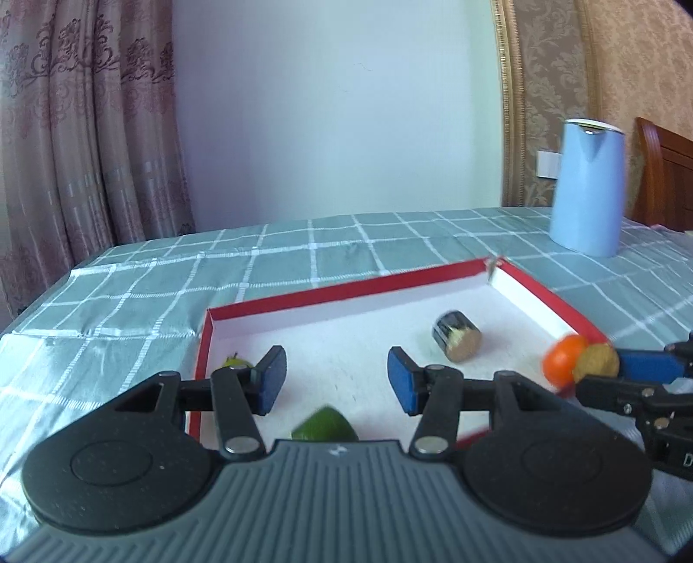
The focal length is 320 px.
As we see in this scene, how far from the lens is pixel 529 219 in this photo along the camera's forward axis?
61.0cm

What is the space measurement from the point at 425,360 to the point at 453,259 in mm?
224

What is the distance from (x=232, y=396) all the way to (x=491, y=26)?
1.265 metres

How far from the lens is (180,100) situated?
1.069 m

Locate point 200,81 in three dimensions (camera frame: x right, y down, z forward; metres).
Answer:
(-0.541, -0.761, 1.030)

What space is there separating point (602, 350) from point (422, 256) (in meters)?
0.328

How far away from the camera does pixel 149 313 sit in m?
0.343

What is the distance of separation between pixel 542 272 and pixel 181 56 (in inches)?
55.51

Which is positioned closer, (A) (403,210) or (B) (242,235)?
(B) (242,235)

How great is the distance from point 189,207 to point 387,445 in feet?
4.603

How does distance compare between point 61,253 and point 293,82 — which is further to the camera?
point 293,82

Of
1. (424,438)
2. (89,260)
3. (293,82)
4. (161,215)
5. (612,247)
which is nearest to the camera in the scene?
(424,438)

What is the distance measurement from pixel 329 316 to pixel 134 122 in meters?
1.122

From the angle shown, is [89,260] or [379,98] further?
[379,98]

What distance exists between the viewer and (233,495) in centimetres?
4.5

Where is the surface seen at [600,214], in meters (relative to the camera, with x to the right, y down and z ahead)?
(0.444, -0.100, 0.405)

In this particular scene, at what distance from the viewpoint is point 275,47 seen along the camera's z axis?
95.0 cm

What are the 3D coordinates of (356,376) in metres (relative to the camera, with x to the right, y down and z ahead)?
(0.015, 0.080, 0.244)

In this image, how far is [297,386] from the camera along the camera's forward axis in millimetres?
237

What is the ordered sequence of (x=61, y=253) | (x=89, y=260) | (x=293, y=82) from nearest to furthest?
(x=89, y=260), (x=61, y=253), (x=293, y=82)

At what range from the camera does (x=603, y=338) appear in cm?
20.0

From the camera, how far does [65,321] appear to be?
32.5 centimetres

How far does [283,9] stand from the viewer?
2.875ft
